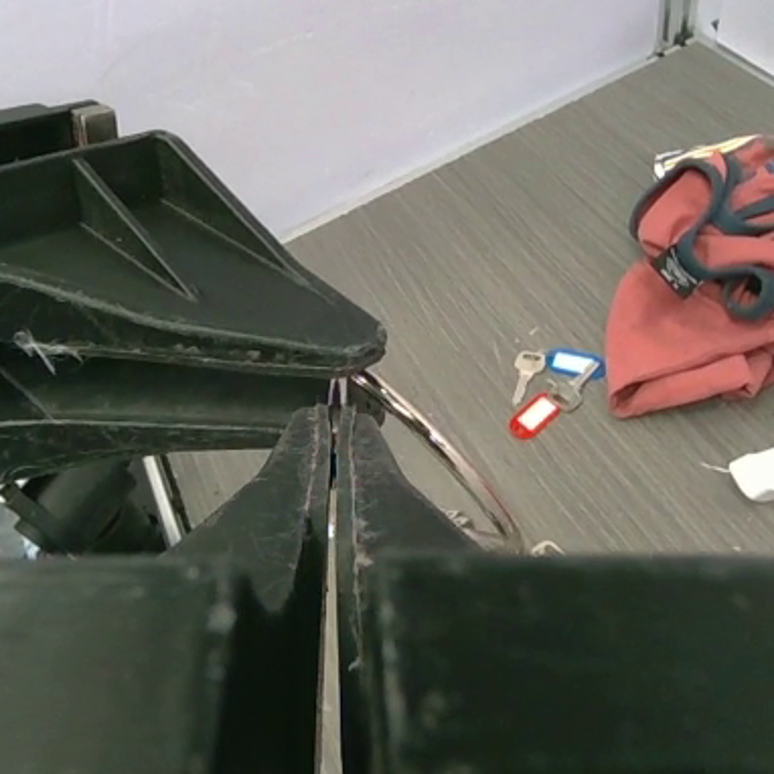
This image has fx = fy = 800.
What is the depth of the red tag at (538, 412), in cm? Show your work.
Real size ≈ 4.3 cm
Edge pixels: (515, 436), (552, 398)
Size in pixels = √((552 - 515)² + (436 - 398)²) = 53 px
Distance = focal length · real size / size in pixels = 800 · 4.3 / 53 = 64.9 cm
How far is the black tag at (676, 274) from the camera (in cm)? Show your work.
Real size ≈ 3.9 cm
Edge pixels: (659, 253), (691, 292)
Size in pixels = √((691 - 659)² + (292 - 253)²) = 50 px
Distance = focal length · real size / size in pixels = 800 · 3.9 / 50 = 62.4 cm
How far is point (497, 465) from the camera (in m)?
0.619
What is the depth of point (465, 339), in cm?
70.1
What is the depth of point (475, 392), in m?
0.665
